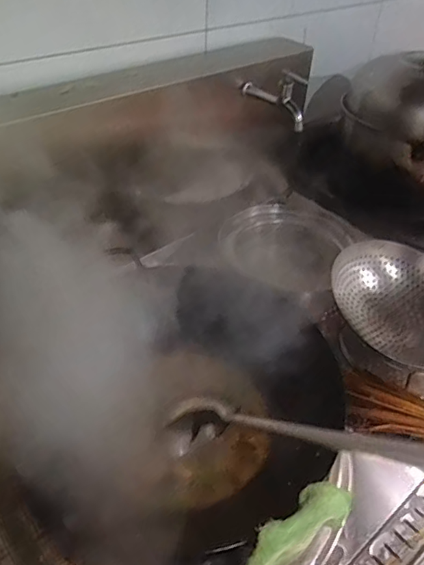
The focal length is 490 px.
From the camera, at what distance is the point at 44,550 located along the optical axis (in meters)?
0.583

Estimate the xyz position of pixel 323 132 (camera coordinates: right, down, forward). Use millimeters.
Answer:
(284, -381, 1233)

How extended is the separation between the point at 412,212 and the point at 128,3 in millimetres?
802

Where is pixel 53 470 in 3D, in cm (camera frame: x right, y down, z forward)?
(-20.3, 24.2, 62.3)

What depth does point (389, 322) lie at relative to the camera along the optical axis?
3.098 ft

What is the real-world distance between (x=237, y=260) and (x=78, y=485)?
0.580 m

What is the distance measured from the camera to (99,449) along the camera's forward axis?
0.645 meters

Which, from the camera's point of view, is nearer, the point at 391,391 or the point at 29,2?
the point at 391,391

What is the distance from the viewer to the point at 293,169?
1.321 m

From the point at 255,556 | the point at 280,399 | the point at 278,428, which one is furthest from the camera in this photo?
the point at 280,399

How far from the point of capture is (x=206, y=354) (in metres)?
0.714

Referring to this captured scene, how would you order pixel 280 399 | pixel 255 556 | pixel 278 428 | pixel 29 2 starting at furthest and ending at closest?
pixel 29 2, pixel 280 399, pixel 278 428, pixel 255 556

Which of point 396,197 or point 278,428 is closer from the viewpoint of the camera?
point 278,428

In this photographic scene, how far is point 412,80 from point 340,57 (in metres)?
0.451

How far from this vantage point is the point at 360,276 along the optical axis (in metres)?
0.956

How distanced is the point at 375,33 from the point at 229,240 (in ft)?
2.505

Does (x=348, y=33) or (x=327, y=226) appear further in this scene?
(x=348, y=33)

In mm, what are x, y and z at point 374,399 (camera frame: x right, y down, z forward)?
(267, 192, 796)

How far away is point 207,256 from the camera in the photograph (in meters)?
1.041

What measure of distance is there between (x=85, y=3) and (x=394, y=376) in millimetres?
906

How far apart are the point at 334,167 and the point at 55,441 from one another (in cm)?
97.5

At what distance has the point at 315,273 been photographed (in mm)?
1107

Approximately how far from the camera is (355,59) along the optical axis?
4.617ft
